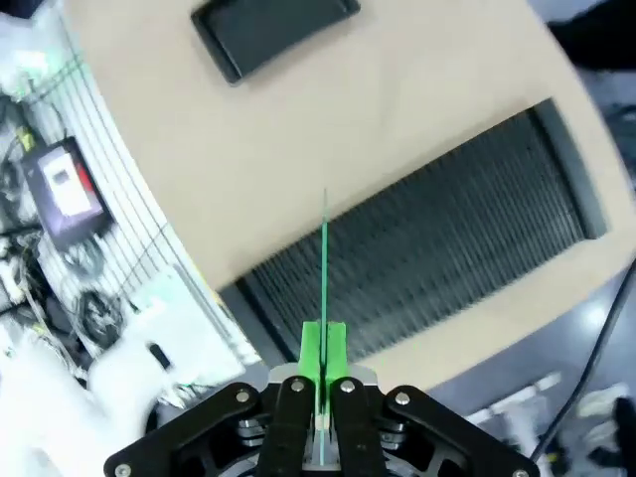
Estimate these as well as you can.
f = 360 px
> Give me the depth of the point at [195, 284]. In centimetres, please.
66.0 cm
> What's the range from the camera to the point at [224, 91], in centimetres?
43.2 cm
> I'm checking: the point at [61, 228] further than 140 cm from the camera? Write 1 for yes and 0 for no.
0
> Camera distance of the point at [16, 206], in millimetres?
727 mm
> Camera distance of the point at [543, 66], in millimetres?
347 mm
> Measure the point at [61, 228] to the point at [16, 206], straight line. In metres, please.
0.352 m
